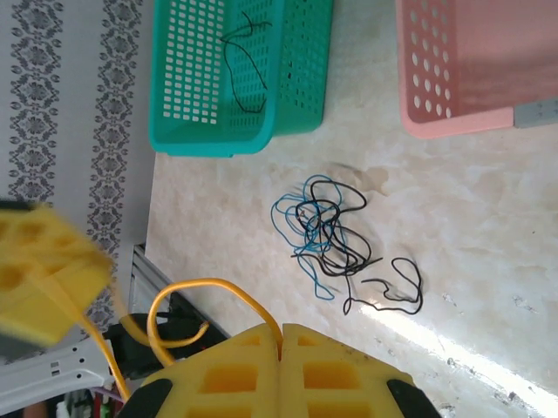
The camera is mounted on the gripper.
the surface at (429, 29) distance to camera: 9.8 inches
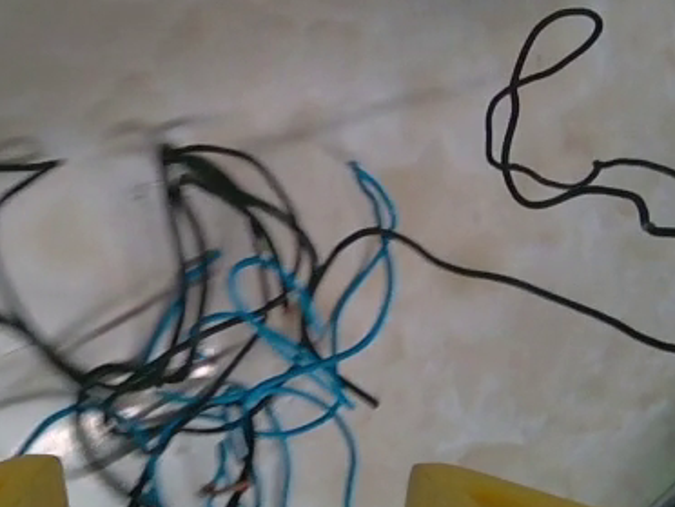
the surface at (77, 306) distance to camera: 6.6 inches
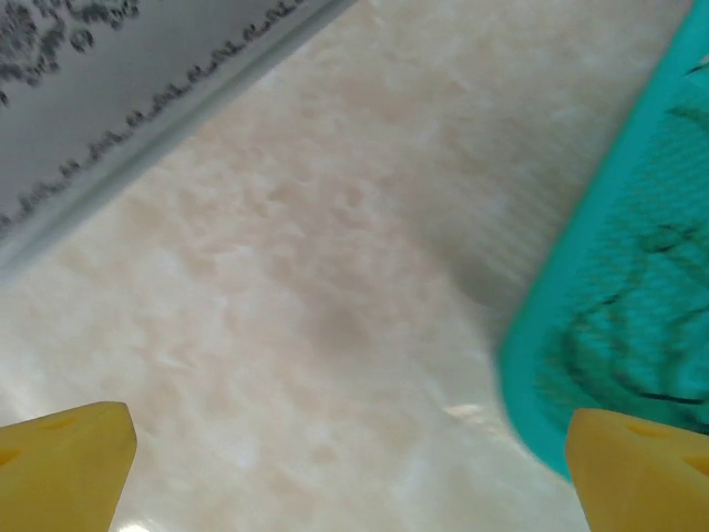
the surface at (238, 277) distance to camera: 10.4 inches
